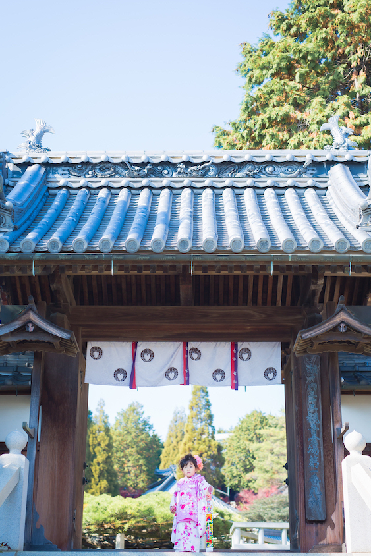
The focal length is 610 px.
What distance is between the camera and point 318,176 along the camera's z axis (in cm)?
895

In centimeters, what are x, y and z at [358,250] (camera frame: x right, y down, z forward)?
(188, -30, 663)

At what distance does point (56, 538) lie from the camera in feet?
23.5

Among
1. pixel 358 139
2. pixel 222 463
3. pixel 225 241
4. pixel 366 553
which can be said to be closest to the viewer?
pixel 366 553

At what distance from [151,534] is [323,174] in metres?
13.5

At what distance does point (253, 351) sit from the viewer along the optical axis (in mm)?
8472

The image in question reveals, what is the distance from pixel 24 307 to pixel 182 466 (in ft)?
9.00

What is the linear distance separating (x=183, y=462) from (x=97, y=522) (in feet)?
41.9

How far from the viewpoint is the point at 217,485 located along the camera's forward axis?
1409 inches

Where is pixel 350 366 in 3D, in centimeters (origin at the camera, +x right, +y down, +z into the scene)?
(230, 123, 851)

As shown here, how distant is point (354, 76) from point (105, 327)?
1309 cm

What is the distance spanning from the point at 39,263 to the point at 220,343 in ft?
9.61

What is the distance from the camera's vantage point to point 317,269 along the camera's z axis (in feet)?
23.3

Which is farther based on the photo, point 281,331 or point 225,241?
point 281,331

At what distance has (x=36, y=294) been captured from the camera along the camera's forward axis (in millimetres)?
7892

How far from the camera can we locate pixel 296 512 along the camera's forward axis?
7.62 metres

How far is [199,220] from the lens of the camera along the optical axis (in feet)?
25.5

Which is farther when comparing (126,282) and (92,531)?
(92,531)

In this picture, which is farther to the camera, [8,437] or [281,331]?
[281,331]

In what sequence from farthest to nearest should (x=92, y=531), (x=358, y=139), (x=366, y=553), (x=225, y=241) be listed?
(x=92, y=531)
(x=358, y=139)
(x=225, y=241)
(x=366, y=553)

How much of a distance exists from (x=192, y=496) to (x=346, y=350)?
2511mm

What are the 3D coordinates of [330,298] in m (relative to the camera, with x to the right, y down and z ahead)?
(1.87, 0.26, 7.86)

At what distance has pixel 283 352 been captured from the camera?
877 centimetres
